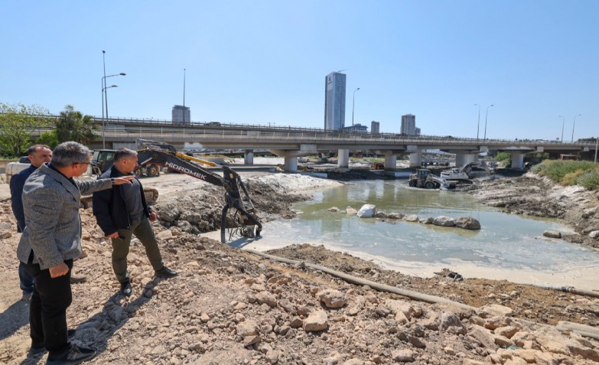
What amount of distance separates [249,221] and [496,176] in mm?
43062

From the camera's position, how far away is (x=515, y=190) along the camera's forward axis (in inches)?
1159

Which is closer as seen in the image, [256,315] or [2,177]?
[256,315]

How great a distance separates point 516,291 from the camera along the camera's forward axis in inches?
287

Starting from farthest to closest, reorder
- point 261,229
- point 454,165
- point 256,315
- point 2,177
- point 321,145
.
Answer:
point 454,165, point 321,145, point 2,177, point 261,229, point 256,315

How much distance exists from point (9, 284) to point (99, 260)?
3.71 feet

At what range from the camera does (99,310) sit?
4048 mm

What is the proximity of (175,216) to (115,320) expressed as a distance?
923 cm

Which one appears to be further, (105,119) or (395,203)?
(105,119)

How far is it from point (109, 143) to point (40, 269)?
30.1 meters

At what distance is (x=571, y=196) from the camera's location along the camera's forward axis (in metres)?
23.2

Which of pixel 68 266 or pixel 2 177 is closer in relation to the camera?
pixel 68 266

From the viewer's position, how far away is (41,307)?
10.0 feet

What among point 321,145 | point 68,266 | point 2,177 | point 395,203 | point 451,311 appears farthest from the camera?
point 321,145

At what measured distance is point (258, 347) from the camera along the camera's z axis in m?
3.42

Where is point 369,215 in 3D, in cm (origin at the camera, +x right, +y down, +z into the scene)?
(380, 177, 1785)

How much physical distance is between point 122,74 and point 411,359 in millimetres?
31743

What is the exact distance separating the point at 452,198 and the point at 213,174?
21526 mm

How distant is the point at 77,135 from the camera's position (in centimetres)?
2640

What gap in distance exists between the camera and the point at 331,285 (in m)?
6.16

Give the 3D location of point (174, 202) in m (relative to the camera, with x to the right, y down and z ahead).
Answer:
(-5.20, 0.82, 13.84)

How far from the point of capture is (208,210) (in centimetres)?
1456

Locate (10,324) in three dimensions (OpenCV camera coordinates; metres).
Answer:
(-3.24, 1.59, 3.78)
